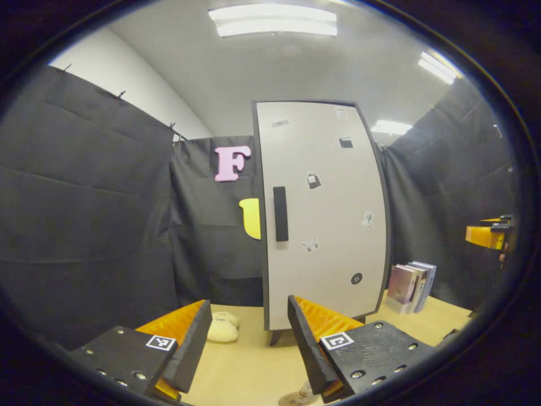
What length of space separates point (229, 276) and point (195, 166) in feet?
3.268

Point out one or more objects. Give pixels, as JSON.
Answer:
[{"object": "coaster", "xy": [297, 398]}, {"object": "wooden table", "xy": [244, 366]}]

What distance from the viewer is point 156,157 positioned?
3.616ft

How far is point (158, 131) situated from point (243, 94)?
68.93 inches

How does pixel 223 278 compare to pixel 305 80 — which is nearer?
pixel 223 278

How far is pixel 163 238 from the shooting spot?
1.039 m

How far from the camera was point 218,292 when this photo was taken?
106.2cm

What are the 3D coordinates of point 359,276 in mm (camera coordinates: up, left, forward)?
(-231, -261, 431)

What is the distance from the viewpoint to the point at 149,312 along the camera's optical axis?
714mm

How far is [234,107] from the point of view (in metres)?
2.582

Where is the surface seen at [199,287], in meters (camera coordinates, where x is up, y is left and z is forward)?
(-0.673, 0.470, 1.051)

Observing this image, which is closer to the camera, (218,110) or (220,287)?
(220,287)

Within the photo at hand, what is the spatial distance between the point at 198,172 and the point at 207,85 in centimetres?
177.1

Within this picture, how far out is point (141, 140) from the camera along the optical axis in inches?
36.83

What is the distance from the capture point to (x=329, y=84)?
1.977 m

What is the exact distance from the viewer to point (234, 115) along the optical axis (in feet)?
9.221

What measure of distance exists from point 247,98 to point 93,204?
267.5cm

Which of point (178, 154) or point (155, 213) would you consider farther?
point (178, 154)
